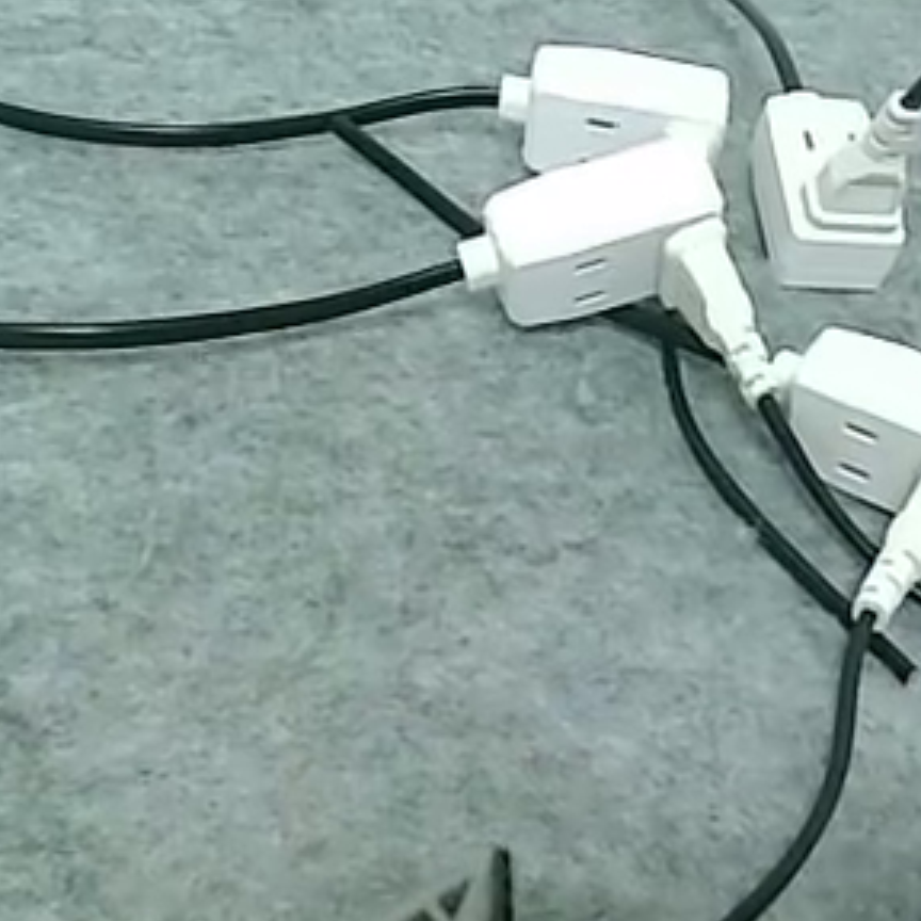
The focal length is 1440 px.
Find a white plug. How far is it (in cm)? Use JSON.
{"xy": [586, 103], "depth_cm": 35.1}
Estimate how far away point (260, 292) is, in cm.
31.9
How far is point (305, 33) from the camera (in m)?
0.396
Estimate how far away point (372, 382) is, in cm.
30.6
